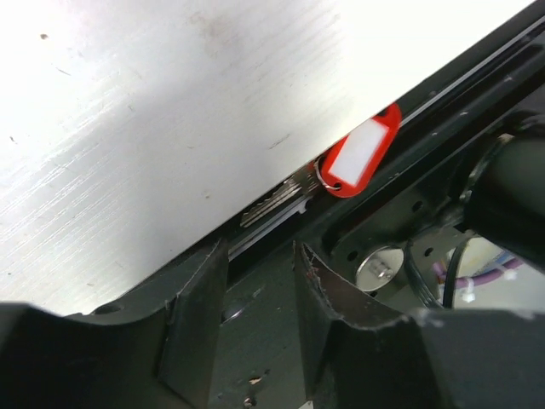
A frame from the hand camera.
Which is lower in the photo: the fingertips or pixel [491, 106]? The fingertips
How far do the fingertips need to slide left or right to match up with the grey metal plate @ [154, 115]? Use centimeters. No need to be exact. Left: 3 centimeters
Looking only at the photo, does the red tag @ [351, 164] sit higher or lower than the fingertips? Higher
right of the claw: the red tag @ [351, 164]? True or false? True
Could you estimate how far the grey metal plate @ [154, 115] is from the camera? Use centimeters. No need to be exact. 10 centimeters
